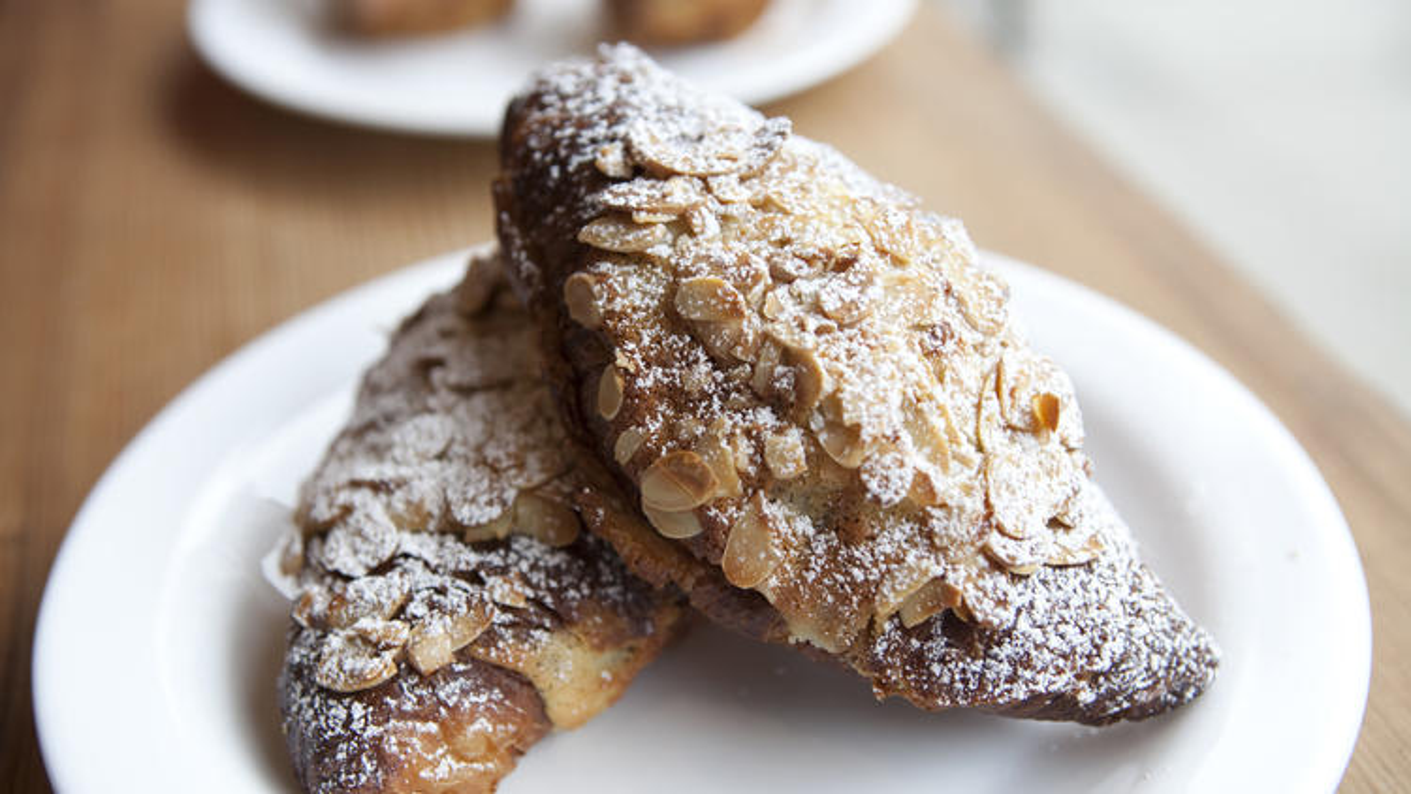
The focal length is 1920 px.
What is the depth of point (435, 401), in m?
0.352
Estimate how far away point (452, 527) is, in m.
0.330
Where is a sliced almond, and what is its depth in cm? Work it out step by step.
Pixel: (653, 196)
Opposite edges: (595, 198), (704, 194)
Span in pixels = sqrt((704 - 595)^2 + (198 - 194)^2) = 109 px
Actual span ≈ 1.8 cm
Distance = focal length * actual span / span in pixels = 1920 * 1.8 / 109 = 31.7 cm
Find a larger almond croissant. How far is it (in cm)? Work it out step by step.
Pixel: (823, 409)
Opposite edges: (512, 104), (1150, 714)
Span in pixels = sqrt((1150 - 512)^2 + (714 - 104)^2) = 883 px
Actual span ≈ 14.0 cm
Distance = focal length * actual span / span in pixels = 1920 * 14.0 / 883 = 30.4 cm
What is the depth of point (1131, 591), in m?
0.311
